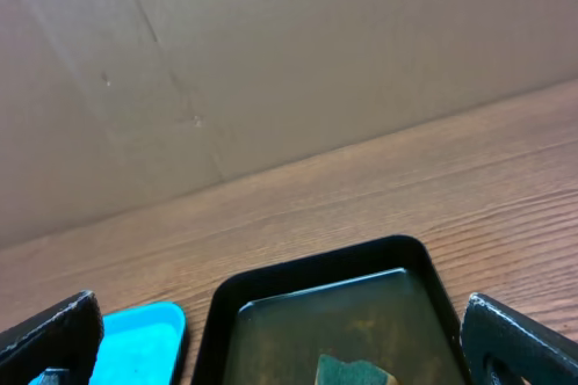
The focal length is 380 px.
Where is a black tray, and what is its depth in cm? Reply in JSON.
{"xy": [351, 303], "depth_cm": 32.5}
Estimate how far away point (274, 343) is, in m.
0.314
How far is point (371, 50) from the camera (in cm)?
55.4
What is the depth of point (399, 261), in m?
0.330
